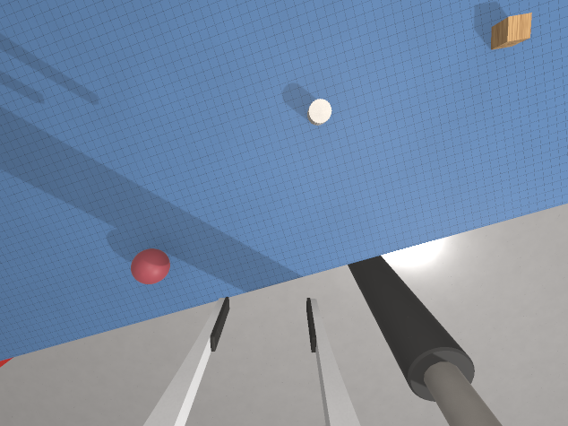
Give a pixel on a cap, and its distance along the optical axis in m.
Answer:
(319,112), 0.268 m

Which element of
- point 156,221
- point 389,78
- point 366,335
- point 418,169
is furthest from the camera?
point 366,335

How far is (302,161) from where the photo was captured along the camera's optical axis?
0.30 meters

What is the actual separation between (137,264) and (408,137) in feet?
1.12

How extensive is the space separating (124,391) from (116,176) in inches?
56.86

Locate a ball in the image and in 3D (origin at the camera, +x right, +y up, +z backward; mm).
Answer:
(150, 266), at (-153, -62, -297)

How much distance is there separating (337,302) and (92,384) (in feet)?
4.11

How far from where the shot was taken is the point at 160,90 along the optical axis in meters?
0.29

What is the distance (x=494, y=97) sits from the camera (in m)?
0.28

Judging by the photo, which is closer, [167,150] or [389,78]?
[389,78]

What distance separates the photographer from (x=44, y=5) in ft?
0.89

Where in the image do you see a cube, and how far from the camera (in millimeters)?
(511, 30), 249 millimeters

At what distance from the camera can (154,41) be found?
10.94 inches

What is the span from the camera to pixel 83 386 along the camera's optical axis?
1.27m

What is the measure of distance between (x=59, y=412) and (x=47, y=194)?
5.421 feet

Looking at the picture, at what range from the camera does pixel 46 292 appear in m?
0.35

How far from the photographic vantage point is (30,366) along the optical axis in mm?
1245

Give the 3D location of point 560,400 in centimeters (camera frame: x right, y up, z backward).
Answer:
(132.3, -89.5, -122.7)

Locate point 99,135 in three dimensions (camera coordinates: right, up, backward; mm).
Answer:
(-215, 90, -302)

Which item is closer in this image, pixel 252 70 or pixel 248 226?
pixel 252 70
